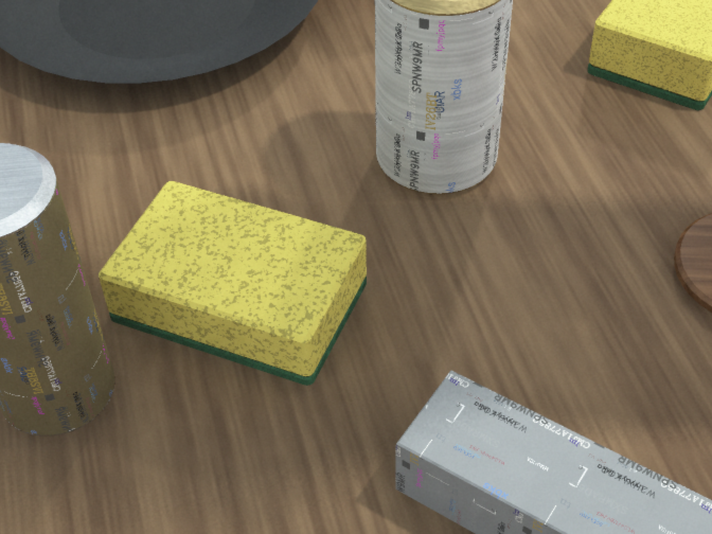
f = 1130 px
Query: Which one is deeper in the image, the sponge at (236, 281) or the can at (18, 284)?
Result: the sponge
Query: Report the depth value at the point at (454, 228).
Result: approx. 58.6 cm
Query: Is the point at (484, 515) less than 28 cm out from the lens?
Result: no
